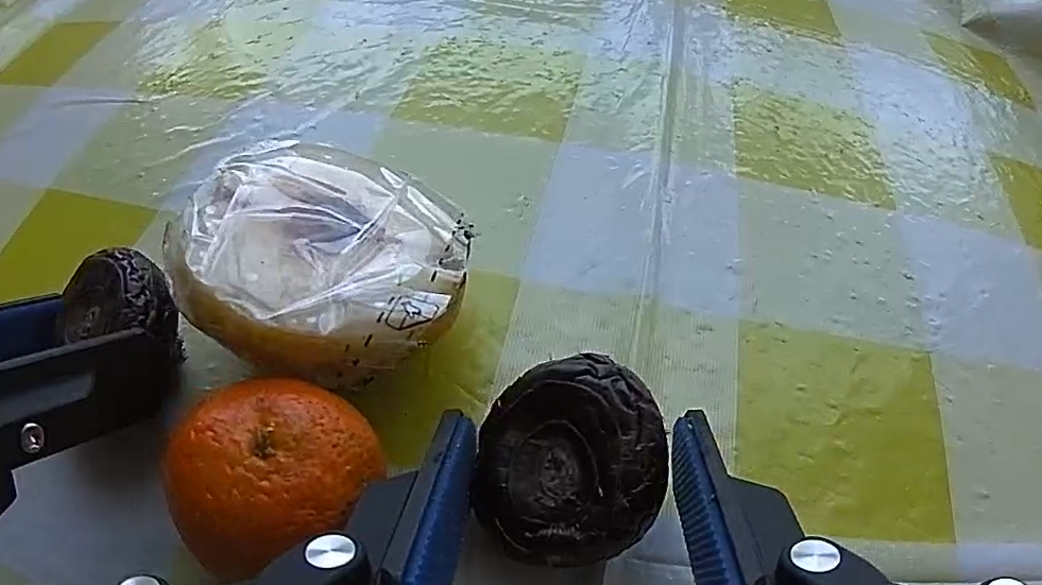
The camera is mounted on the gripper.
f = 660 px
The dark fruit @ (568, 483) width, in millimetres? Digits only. 33
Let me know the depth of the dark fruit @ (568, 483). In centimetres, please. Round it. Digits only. 11
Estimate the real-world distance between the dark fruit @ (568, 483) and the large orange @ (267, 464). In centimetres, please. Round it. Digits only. 5
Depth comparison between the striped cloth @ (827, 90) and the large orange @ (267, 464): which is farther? striped cloth
